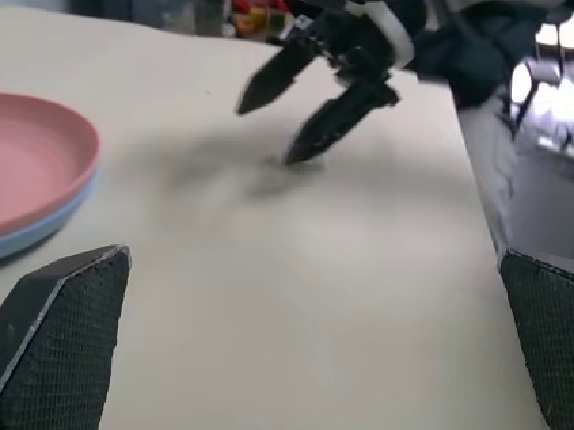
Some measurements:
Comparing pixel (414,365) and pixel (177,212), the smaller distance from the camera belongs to pixel (414,365).
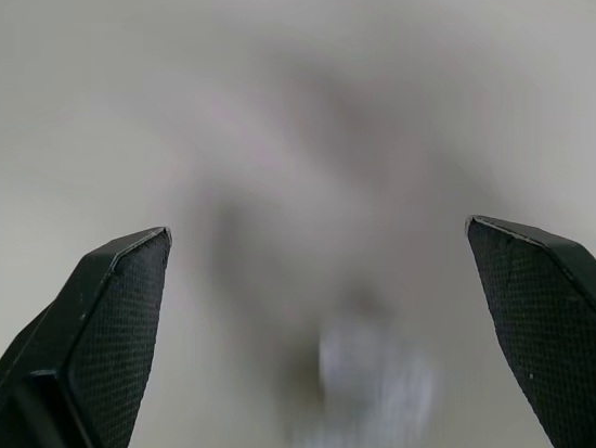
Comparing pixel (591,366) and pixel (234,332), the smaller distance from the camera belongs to pixel (591,366).
